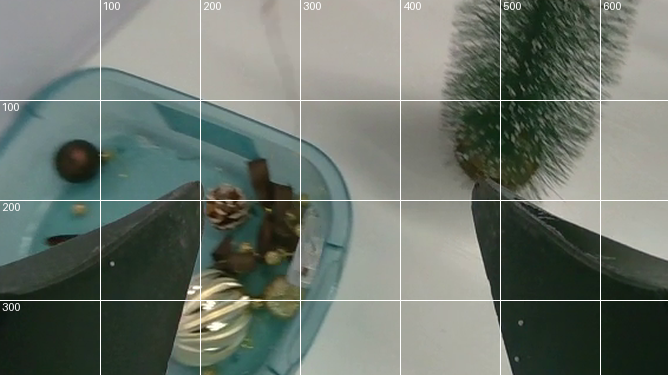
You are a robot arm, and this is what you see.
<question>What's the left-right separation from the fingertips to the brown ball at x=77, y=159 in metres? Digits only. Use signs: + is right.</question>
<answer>-0.278</answer>
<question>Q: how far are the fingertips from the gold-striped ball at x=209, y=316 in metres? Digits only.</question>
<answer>0.276</answer>
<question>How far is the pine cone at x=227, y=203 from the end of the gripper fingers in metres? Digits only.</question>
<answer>0.322</answer>
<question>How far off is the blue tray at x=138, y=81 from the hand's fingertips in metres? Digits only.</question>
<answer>0.386</answer>
